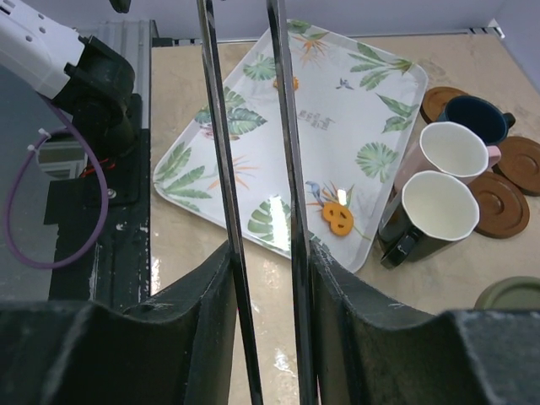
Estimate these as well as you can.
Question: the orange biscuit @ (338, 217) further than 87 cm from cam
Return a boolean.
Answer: False

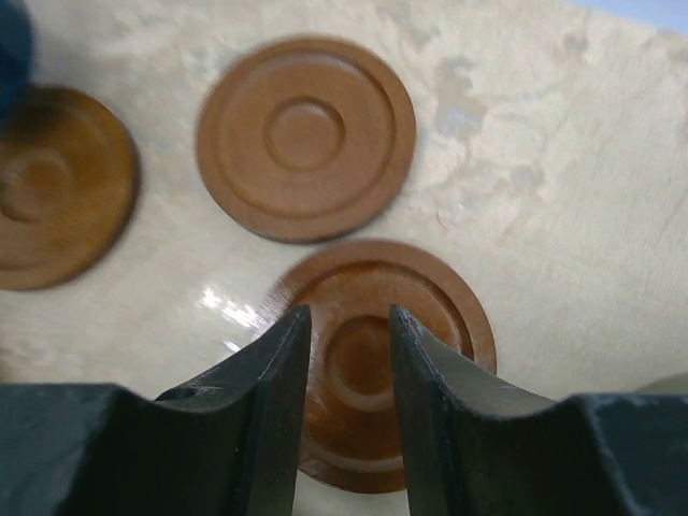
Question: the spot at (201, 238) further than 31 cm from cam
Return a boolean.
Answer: False

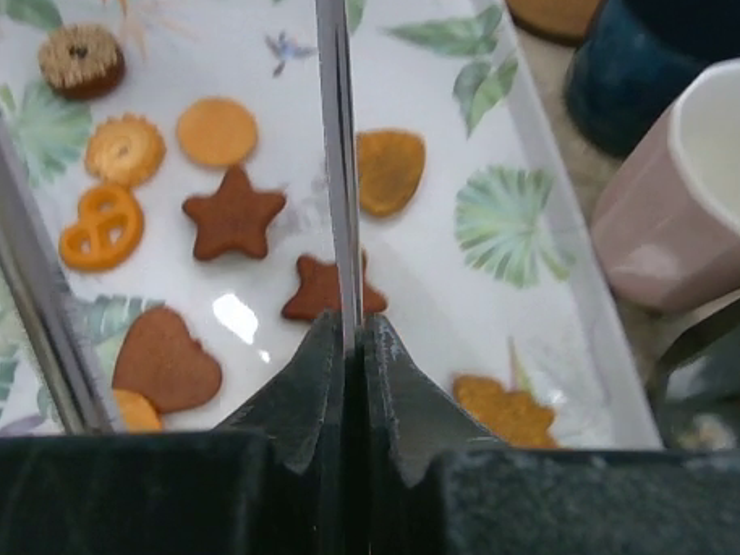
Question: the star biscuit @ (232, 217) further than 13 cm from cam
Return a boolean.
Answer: True

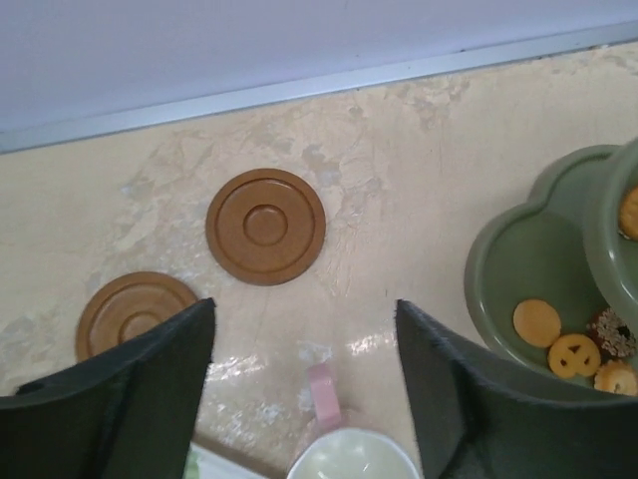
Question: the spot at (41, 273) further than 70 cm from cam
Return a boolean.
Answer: False

